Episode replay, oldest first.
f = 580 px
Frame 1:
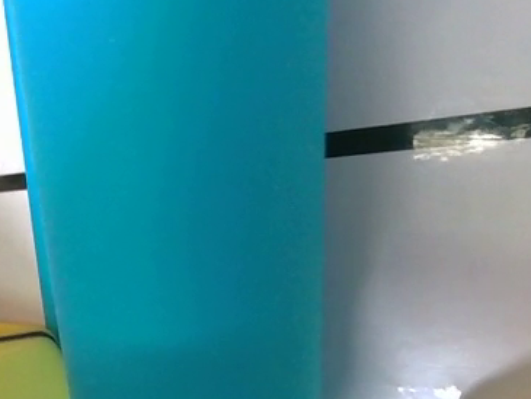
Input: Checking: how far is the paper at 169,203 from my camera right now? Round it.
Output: 6 centimeters
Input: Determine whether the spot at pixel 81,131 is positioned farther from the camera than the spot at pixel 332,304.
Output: No
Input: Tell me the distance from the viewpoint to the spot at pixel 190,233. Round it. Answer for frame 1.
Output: 6 centimeters
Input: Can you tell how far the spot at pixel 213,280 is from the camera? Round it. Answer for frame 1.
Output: 7 centimeters
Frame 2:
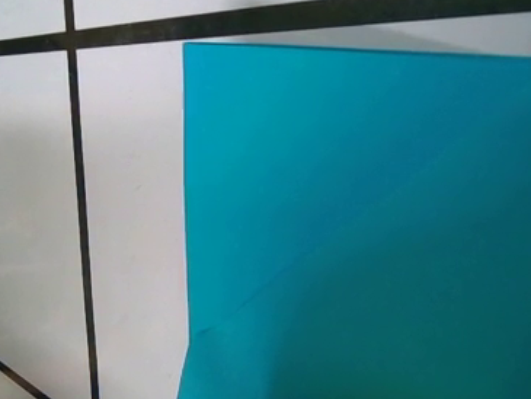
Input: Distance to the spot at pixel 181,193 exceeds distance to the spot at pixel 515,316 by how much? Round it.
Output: 5 centimeters
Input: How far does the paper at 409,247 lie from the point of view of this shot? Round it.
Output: 7 centimeters
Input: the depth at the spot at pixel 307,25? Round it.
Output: 8 centimeters
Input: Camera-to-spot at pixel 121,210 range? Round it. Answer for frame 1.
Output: 6 centimeters
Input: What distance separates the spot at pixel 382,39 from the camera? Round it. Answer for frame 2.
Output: 8 centimeters
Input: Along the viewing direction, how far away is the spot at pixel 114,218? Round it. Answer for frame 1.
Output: 6 centimeters
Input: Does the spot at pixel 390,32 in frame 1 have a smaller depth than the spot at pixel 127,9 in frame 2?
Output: Yes
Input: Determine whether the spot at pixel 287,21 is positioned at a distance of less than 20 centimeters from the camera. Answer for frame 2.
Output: Yes
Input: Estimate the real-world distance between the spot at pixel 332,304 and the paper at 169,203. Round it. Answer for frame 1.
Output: 4 centimeters
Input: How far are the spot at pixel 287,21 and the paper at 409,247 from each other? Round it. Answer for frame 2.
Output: 4 centimeters
